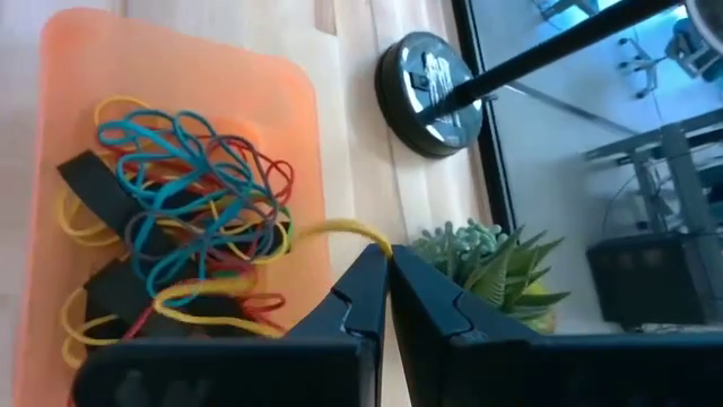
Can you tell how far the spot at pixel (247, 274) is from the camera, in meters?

0.208 m

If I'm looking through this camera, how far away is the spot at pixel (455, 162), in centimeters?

39.5 cm

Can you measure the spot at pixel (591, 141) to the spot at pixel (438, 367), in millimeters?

3263 mm

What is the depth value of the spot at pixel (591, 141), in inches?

109.5 in

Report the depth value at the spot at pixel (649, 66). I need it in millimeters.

3849 mm

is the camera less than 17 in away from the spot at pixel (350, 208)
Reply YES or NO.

YES

